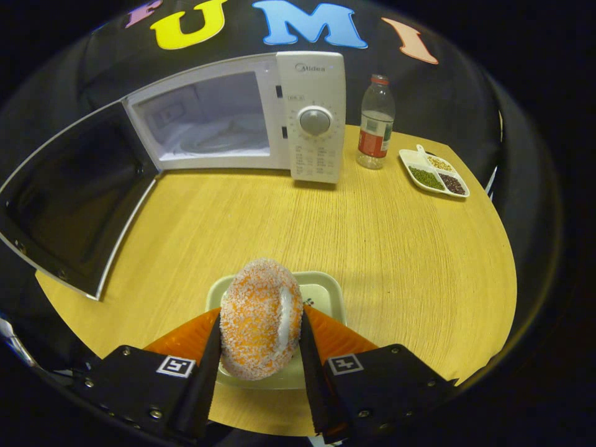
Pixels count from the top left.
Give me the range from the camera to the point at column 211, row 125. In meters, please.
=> About 0.335 m
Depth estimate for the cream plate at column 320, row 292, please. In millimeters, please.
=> About 213 mm
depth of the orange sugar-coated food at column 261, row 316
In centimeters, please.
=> About 10.8 cm
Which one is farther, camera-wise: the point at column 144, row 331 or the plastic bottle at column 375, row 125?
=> The plastic bottle at column 375, row 125
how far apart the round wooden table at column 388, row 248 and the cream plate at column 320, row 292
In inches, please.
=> About 4.6 in
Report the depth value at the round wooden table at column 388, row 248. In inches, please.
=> About 9.9 in
